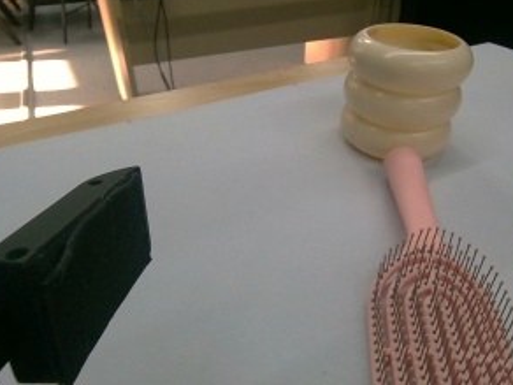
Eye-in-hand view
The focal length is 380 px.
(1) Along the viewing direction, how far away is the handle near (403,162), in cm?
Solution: 29.7 cm
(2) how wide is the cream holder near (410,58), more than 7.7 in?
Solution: No
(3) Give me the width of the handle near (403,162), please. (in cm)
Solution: 2.3 cm
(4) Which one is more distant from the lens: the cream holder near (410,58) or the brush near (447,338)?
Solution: The cream holder
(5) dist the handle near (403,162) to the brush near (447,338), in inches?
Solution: 5.5 in
